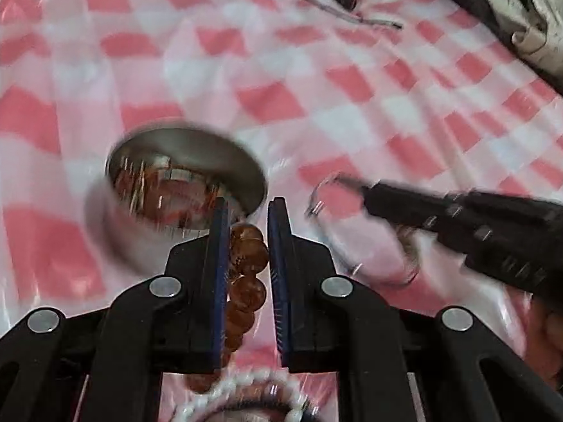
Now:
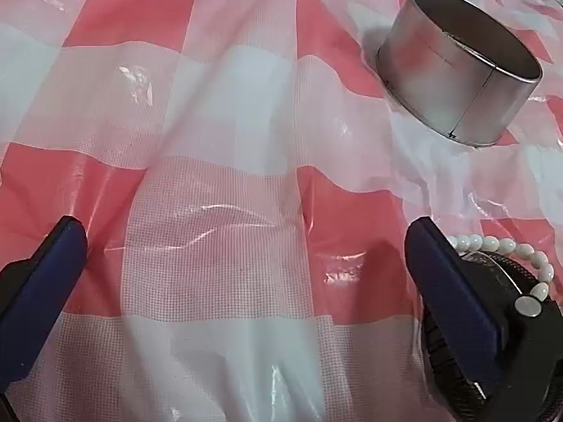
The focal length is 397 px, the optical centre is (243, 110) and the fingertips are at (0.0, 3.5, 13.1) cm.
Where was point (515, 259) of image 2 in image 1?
[251, 395]
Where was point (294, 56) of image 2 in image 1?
[13, 300]
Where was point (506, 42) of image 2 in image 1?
[226, 153]
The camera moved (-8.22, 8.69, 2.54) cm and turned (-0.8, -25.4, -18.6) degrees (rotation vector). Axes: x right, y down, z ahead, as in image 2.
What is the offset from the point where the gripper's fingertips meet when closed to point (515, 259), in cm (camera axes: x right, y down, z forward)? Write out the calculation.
Match in image 1: (251, 395)
Lens distortion: too large to triangulate
Estimated depth ≈ 13.6 cm
Right of the camera ≈ 12.0 cm
Down from the camera ≈ 6.6 cm
From the fingertips = (right, down, depth) - fingertips = (12.0, 6.6, 13.6) - (0.0, 3.5, 13.1) = (12.0, 3.1, 0.5) cm
Between the fingers? no
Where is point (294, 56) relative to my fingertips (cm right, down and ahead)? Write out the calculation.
Match in image 1: (13, 300)
Lens distortion: too large to triangulate
Estimated depth ≈ 17.2 cm
Right of the camera = (x - centre x) · depth / focal length = (294 - 243) · 17.2 / 397 = 2.2 cm
Down from the camera = (y - centre y) · depth / focal length = (56 - 110) · 17.2 / 397 = -2.3 cm
From the fingertips = (right, down, depth) - fingertips = (2.2, -2.3, 17.2) - (0.0, 3.5, 13.1) = (2.2, -5.8, 4.1) cm
Between the fingers? no
